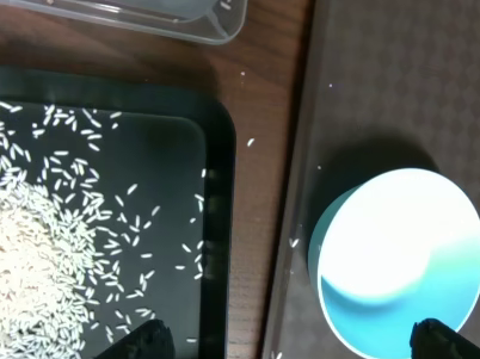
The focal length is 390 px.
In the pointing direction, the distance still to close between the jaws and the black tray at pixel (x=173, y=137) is 0.15m.
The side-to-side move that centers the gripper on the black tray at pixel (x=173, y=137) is 0.07m left.
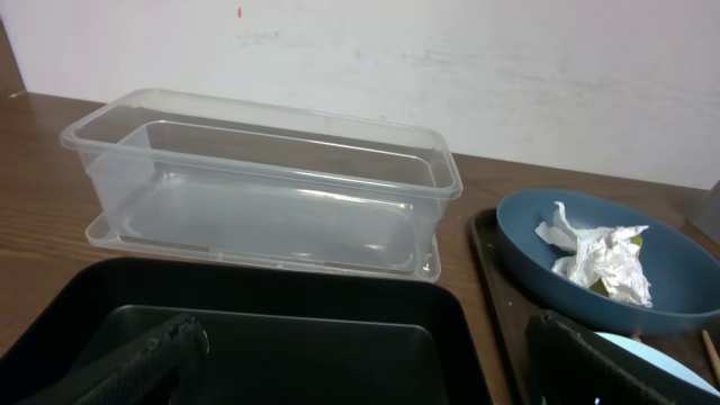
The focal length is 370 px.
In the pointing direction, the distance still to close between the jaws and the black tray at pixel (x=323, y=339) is 0.13m.
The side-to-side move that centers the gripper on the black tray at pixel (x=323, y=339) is 0.03m left.
